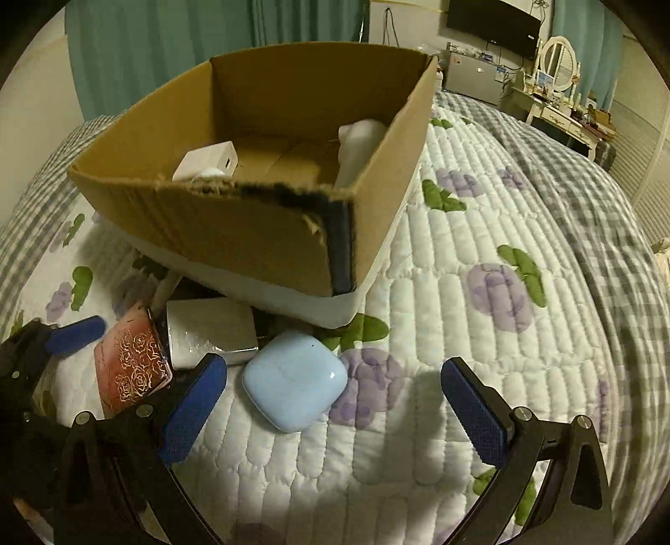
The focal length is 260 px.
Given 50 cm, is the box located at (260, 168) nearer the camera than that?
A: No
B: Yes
B
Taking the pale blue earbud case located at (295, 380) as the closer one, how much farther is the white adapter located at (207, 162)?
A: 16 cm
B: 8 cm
B
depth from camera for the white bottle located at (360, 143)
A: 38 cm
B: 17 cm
B
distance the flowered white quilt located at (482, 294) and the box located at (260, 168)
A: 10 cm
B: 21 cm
B
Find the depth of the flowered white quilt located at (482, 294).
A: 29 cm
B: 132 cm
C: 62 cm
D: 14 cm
D
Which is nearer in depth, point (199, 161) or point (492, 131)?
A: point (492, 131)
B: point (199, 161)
B
